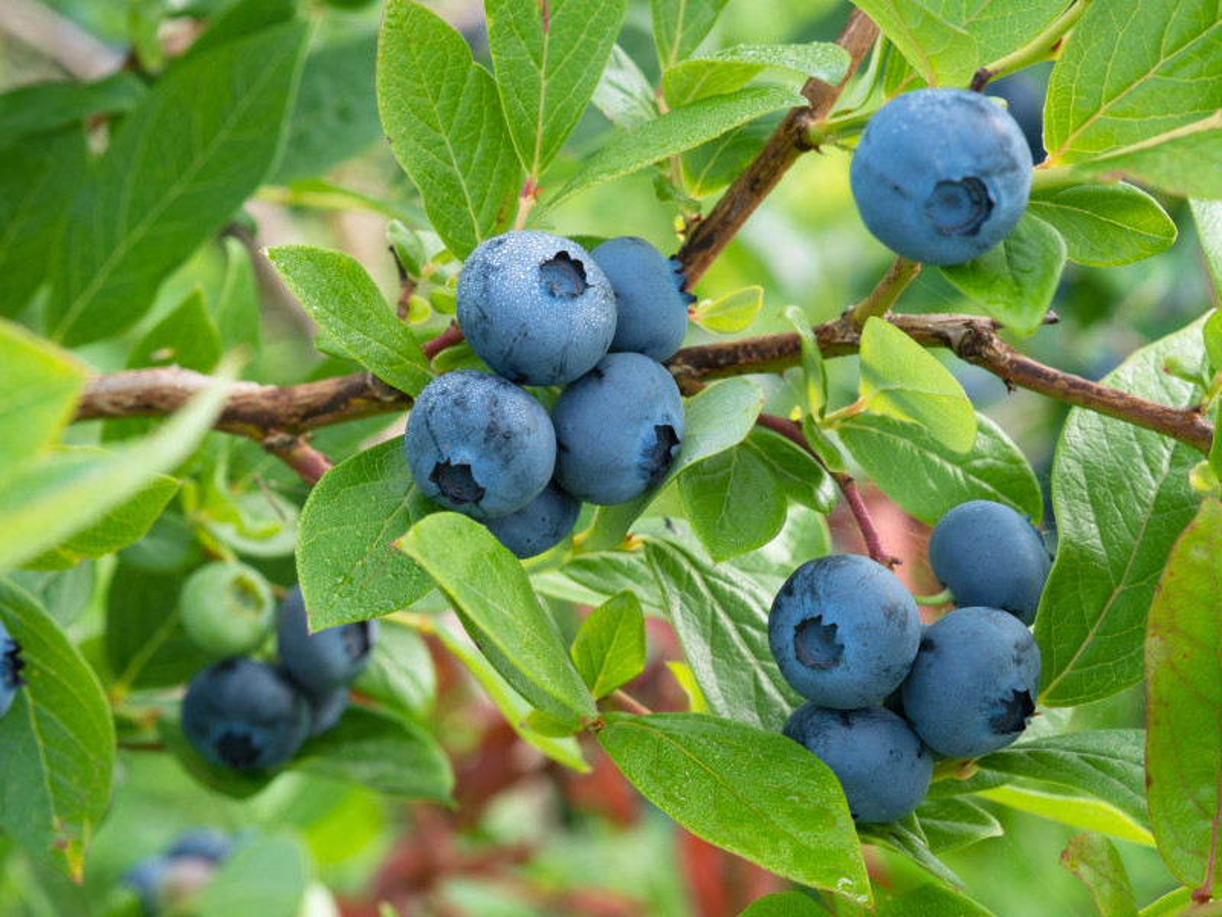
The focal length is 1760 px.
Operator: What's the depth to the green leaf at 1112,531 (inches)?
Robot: The green leaf at 1112,531 sits about 7 in away.
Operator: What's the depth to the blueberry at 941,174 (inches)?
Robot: The blueberry at 941,174 sits about 6 in away.
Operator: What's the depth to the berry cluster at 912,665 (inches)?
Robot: The berry cluster at 912,665 sits about 7 in away.
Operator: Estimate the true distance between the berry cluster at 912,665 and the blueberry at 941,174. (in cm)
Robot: It comes to 5 cm.
